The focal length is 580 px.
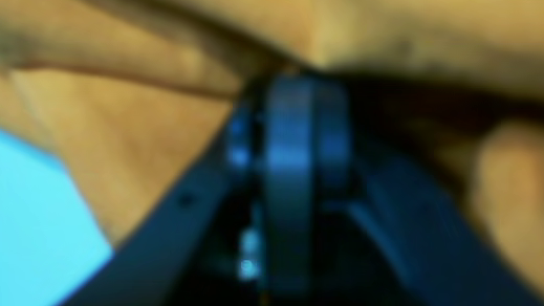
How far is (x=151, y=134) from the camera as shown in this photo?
0.12 m

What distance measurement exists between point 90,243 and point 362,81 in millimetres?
85

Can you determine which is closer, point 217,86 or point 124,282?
point 124,282

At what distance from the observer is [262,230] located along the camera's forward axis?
0.310 ft

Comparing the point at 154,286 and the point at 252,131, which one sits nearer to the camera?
the point at 154,286

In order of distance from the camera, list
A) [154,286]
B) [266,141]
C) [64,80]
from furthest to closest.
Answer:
1. [64,80]
2. [266,141]
3. [154,286]

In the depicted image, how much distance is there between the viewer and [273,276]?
0.10 meters

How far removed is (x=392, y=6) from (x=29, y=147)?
0.11 meters

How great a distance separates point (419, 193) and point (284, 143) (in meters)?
0.02

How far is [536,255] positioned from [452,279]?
0.03 m

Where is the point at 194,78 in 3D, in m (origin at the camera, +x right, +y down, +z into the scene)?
(-0.016, -0.015, 0.119)

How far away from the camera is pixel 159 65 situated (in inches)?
4.74

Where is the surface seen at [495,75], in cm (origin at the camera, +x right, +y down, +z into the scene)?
(3.4, -1.2, 8.7)

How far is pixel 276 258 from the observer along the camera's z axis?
9.6 centimetres

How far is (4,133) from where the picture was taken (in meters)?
0.16

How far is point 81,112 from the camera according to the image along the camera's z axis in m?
0.13

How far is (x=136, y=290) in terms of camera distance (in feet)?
0.22

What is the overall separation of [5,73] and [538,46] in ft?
0.41

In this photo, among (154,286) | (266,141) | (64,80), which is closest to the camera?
(154,286)

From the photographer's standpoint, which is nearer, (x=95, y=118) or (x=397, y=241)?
(x=397, y=241)

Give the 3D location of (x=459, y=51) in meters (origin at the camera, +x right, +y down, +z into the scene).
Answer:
(0.029, -0.016, 0.087)

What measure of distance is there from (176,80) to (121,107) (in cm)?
1.4

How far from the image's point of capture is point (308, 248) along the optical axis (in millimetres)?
95
